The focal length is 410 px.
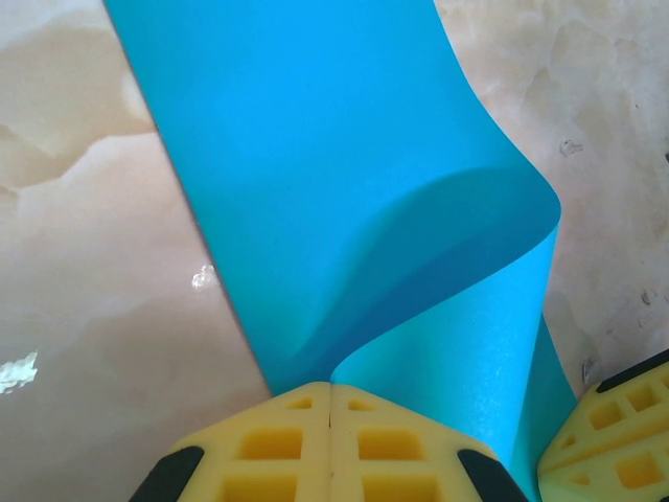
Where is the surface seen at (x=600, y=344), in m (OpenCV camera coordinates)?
(0.100, 0.033, 0.150)

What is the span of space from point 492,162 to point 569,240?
4.9 cm

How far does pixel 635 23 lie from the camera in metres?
0.182

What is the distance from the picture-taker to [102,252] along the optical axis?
0.081m

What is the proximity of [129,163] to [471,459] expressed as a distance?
8.3 centimetres

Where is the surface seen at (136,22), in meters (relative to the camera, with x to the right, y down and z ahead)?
(-0.041, -0.050, 0.087)

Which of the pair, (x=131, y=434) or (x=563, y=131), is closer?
(x=131, y=434)

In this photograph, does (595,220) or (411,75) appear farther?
(595,220)

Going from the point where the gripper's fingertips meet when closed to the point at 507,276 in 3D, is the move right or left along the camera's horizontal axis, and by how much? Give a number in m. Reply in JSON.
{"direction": "right", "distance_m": 0.043}

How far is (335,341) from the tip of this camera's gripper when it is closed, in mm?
14

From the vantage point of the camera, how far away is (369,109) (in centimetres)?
10.8

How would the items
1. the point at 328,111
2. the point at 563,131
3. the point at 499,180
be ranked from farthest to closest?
the point at 563,131, the point at 499,180, the point at 328,111

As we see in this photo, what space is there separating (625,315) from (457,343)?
0.355 feet

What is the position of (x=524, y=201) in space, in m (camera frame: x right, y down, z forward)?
(0.059, -0.016, 0.123)

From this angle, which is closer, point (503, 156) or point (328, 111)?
point (328, 111)

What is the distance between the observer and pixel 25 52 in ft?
0.256

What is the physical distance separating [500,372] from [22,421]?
9.8 centimetres

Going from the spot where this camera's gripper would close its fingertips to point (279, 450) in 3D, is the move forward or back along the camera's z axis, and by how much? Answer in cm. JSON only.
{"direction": "back", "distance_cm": 2.2}

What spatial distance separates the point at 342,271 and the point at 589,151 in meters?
0.122

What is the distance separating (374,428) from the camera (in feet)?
0.231

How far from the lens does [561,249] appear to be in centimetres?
14.5

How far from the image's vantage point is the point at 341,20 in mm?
107

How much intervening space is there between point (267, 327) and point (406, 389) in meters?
0.034

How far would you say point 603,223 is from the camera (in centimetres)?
15.8

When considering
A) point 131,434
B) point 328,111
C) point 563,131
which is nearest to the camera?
point 131,434

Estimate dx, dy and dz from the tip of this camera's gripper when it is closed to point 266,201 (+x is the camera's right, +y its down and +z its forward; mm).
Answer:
(-15, -46, 0)

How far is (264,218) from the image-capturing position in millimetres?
94
